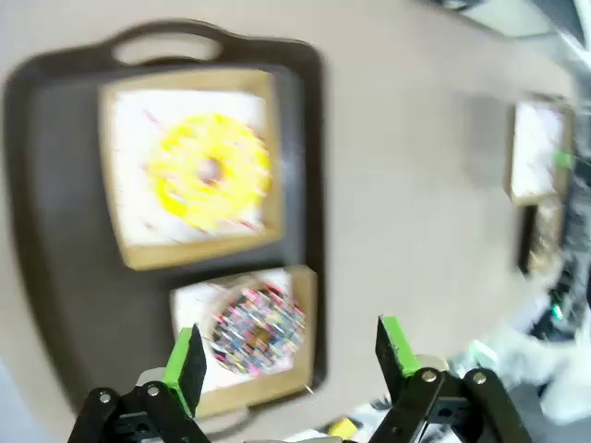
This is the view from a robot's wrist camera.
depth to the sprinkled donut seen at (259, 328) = 29.6 centimetres
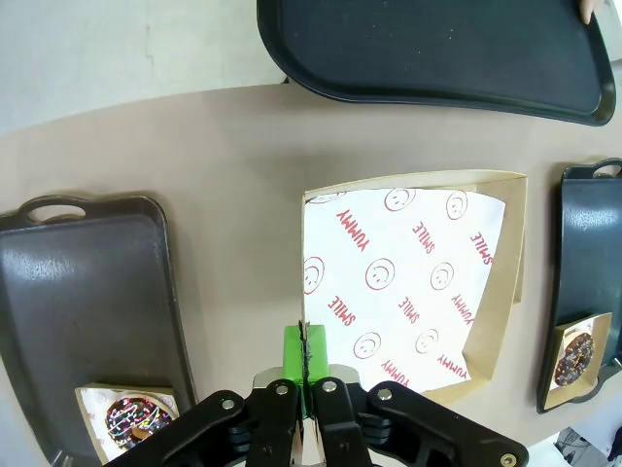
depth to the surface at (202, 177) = 34.9 centimetres
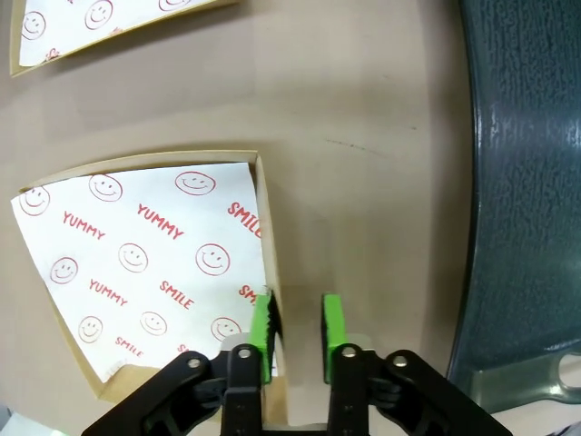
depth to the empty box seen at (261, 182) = 14.3 centimetres
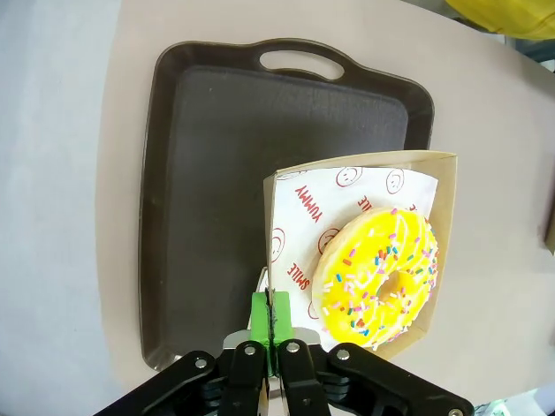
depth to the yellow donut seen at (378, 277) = 16.5 centimetres
